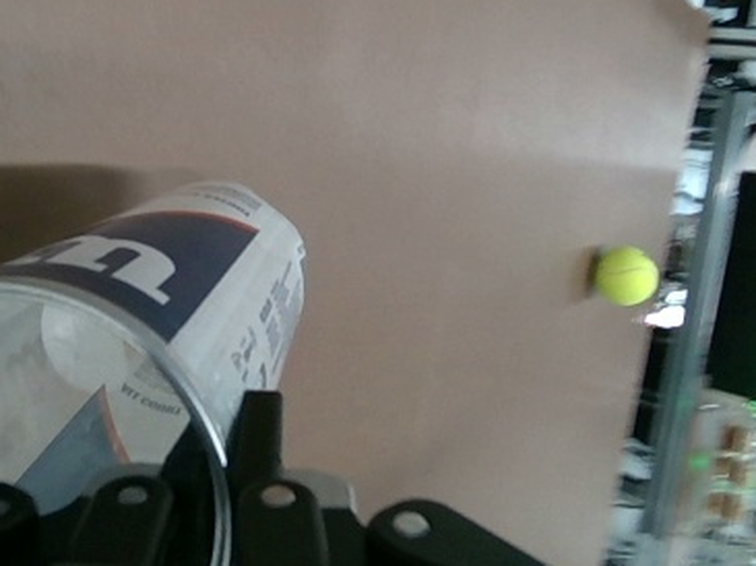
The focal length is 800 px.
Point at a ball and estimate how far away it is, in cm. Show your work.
Position in the image: (624, 271)
Edge pixels: (595, 275), (657, 275)
Size in the image = 657 − 595 = 62 px
Actual size ≈ 6.6 cm
Distance from the camera = focal length × actual size / size in the image = 800 × 6.6 / 62 = 85.2 cm
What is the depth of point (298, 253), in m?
0.260
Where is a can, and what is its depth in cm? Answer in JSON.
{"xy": [60, 368], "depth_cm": 21.2}
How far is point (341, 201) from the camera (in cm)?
48.1
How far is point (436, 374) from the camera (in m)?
0.634
